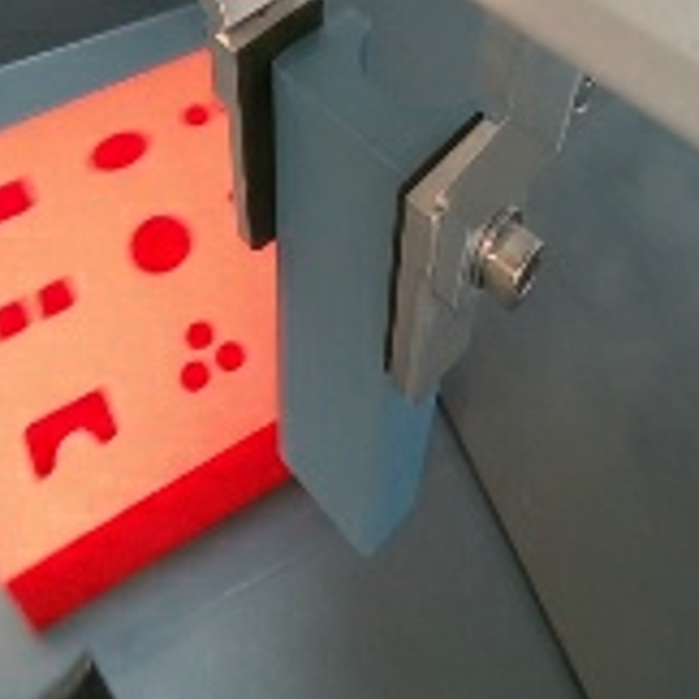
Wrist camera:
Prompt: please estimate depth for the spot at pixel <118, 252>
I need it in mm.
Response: Depth: 381 millimeters.

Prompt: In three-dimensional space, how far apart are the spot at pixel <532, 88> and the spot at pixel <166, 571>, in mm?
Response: Approximately 292 millimeters.

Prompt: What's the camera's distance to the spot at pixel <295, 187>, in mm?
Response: About 144 millimeters from the camera.

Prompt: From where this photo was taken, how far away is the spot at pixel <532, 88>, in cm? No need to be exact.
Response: 11 centimeters or so.

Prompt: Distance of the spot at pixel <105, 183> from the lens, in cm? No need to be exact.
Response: The camera is 41 centimeters from the spot at pixel <105, 183>.

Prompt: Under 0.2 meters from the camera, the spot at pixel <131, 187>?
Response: No.

